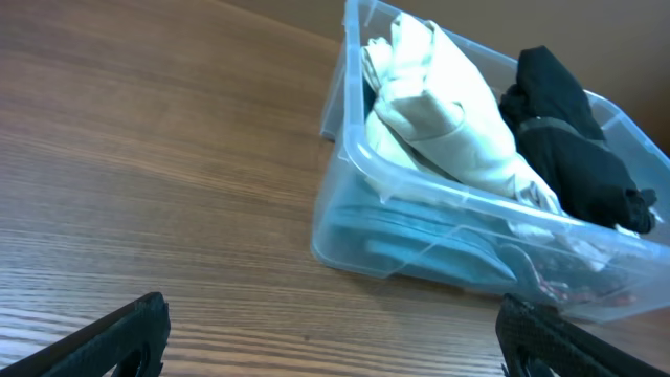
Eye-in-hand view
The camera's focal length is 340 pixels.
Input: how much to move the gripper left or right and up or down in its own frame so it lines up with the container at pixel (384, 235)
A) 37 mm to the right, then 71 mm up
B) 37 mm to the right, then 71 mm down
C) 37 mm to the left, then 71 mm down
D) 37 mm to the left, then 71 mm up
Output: B)
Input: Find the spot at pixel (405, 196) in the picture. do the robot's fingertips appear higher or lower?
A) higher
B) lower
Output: B)
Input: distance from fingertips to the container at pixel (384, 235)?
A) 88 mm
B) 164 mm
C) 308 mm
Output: B)
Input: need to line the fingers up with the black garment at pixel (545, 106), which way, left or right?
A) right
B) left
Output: A)
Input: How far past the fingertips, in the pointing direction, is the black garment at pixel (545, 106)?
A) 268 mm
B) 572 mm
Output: A)
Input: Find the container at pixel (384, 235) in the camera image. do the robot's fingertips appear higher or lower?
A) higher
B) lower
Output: B)
